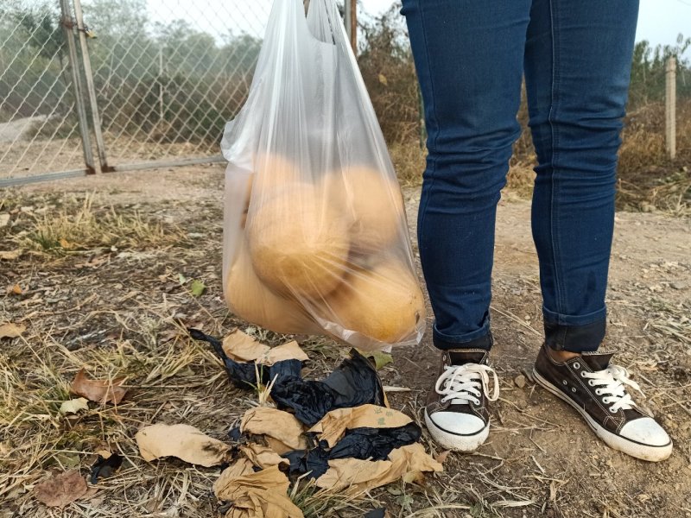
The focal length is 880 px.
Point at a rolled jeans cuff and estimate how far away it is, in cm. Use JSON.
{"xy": [574, 331], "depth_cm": 140.2}
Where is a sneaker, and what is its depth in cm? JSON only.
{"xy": [604, 402], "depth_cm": 138.3}
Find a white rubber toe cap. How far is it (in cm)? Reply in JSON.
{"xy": [458, 423], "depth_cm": 135.0}
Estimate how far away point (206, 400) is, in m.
1.484
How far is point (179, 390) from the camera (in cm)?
151.1
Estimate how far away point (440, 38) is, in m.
1.233
